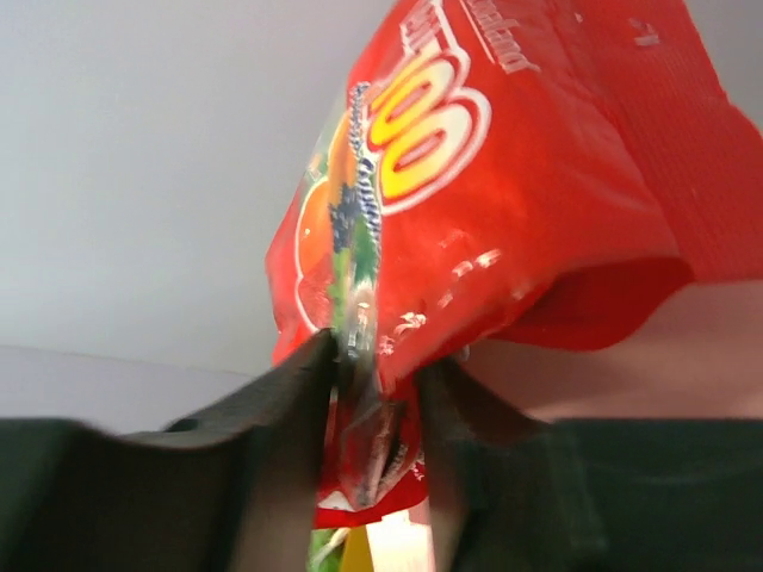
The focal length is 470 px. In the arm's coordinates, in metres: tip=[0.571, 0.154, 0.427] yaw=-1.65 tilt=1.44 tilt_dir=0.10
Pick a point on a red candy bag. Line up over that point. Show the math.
Red candy bag: pixel (531, 167)
Spot straight below the gripper: (373, 341)
Gap right in the picture: about 0.078 m
Gap up in the picture: about 0.008 m
Picture right, in the arm's axes = (cos(yaw), sin(yaw)) = (cos(-1.65), sin(-1.65)) = (-0.079, -0.997)
Picture up, in the arm's axes = (-sin(yaw), cos(yaw)) = (0.997, -0.079)
Move = gap right * picture right + gap up * picture up = 0.078 * (-0.079, -0.997) + 0.008 * (0.997, -0.079) = (0.002, -0.078) m
New position = tip + move = (0.571, 0.154) + (0.002, -0.078) = (0.573, 0.076) m
Length of the move = sqrt(0.002^2 + (-0.078)^2) = 0.078 m
Lined up to begin with (within 0.02 m)? 0.078 >= 0.02, so no
